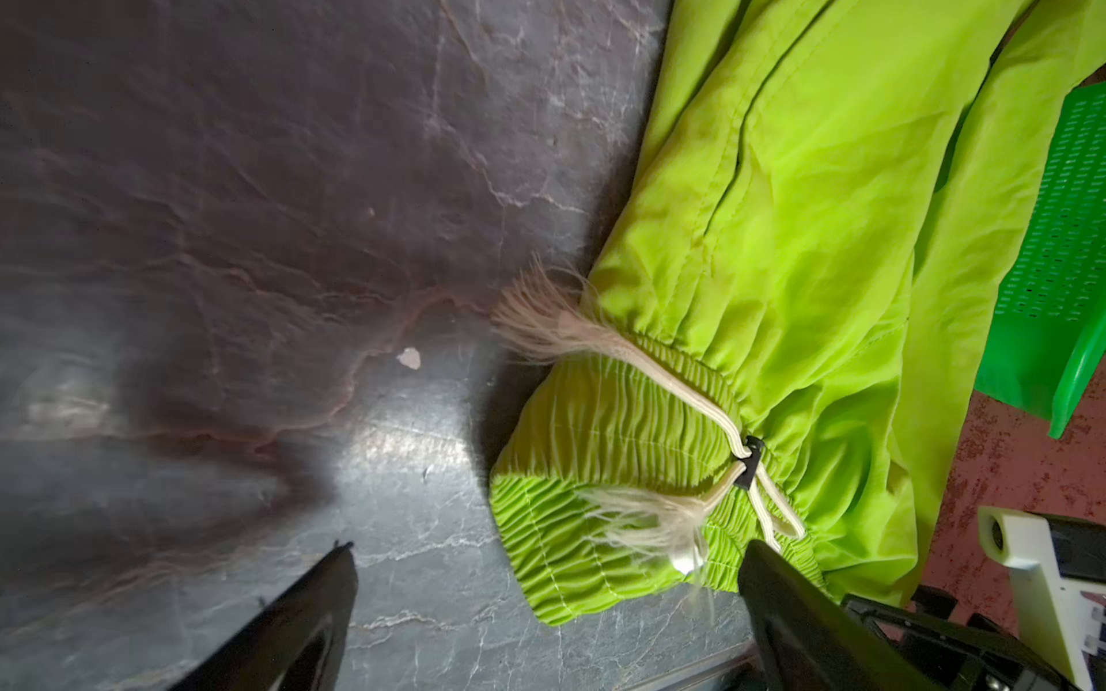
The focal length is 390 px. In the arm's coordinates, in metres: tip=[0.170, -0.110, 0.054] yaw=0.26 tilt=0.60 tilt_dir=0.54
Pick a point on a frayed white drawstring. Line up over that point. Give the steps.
Frayed white drawstring: pixel (654, 524)
Where the gripper would land: (466, 463)
Gap right in the image ≈ 0.048 m
Gap up in the image ≈ -0.016 m
Image right, in the arm's axes = (cos(yaw), sin(yaw)) = (cos(0.26), sin(0.26)) = (0.966, 0.257)
Image up, in the arm's axes = (-sin(yaw), cos(yaw)) = (-0.257, 0.966)
Move = gap right * image right + gap up * image up = 0.048 * (0.966, 0.257) + (-0.016) * (-0.257, 0.966) = (0.050, -0.003) m
Goal = tip + move = (0.170, -0.110) + (0.050, -0.003) = (0.220, -0.113) m
Length of the move = sqrt(0.050^2 + (-0.003)^2) = 0.050 m
Lined up to begin with (within 0.02 m)? 0.050 >= 0.02, so no
